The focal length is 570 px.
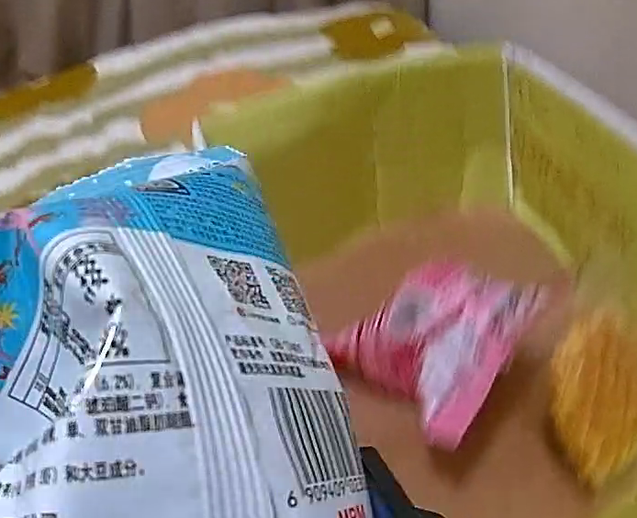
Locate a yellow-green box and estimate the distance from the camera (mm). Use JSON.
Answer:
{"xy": [618, 197], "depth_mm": 331}

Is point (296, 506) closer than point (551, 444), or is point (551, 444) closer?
point (296, 506)

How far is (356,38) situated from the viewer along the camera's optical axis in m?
1.152

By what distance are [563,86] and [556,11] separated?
0.762m

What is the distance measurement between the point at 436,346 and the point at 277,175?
15.6cm

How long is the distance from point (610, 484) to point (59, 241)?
0.306 meters

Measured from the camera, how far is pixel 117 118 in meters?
0.996

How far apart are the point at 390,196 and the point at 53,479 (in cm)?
38.4

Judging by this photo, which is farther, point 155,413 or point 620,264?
point 620,264

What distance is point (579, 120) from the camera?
0.346 meters

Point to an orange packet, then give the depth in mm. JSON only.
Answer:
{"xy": [604, 399], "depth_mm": 269}

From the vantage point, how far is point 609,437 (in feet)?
0.866

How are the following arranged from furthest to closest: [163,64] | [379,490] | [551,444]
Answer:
[163,64] > [551,444] > [379,490]

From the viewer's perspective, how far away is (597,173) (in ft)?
1.127

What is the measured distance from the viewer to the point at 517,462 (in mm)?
293

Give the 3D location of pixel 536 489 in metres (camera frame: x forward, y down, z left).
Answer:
(0.278, 0.119, -0.128)

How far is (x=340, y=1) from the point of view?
1.443m

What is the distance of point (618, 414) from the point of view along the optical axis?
0.885 feet

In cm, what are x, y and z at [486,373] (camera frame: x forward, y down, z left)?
(27.8, 5.5, -8.8)

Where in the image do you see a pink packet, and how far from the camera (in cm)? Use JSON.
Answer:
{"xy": [444, 354], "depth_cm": 27.9}
